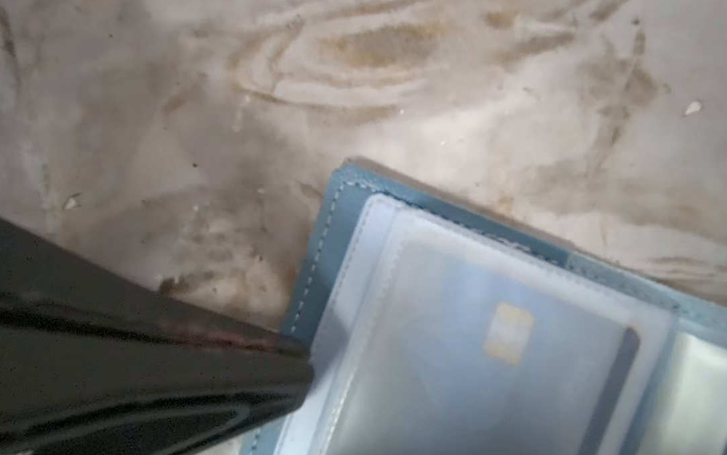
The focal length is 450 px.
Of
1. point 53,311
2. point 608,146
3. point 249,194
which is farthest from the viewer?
point 249,194

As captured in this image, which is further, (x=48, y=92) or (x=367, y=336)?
(x=48, y=92)

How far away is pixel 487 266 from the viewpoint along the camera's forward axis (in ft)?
0.313

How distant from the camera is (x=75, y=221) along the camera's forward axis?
0.431 ft

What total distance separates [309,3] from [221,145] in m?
0.039

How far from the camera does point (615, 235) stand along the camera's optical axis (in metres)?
0.096

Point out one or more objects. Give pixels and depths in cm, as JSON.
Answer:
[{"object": "pale blue credit card", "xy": [497, 369], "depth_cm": 9.3}]

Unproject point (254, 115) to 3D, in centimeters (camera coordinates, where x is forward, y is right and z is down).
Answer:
(12.0, -2.5, -2.5)

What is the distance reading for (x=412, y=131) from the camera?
10.9cm

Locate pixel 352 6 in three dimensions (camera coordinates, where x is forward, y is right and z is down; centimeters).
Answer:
(11.4, -0.1, -4.9)

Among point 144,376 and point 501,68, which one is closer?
point 144,376

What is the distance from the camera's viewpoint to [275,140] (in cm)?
11.8

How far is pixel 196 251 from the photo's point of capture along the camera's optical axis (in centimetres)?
12.2

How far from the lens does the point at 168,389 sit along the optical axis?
0.247ft

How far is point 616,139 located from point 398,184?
5.1 cm

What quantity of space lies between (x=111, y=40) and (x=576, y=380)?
5.41 inches

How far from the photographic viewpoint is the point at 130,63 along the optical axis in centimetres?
12.9
